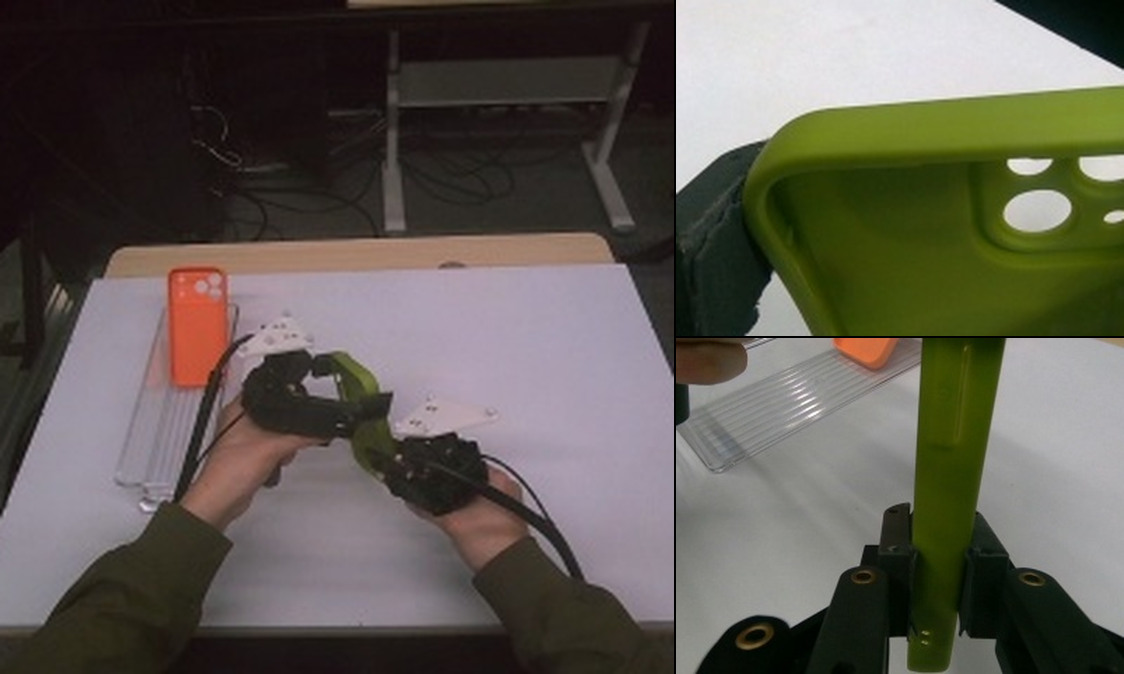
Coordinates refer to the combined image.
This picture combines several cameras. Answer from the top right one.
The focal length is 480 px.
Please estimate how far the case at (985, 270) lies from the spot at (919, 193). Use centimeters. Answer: About 2.3 centimeters
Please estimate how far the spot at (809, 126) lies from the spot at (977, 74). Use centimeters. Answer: About 31.9 centimeters
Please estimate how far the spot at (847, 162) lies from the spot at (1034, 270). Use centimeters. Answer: About 4.4 centimeters
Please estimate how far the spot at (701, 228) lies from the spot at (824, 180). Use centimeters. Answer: About 2.0 centimeters
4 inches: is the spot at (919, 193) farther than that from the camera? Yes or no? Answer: No
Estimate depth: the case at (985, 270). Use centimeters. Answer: About 9.2 centimeters
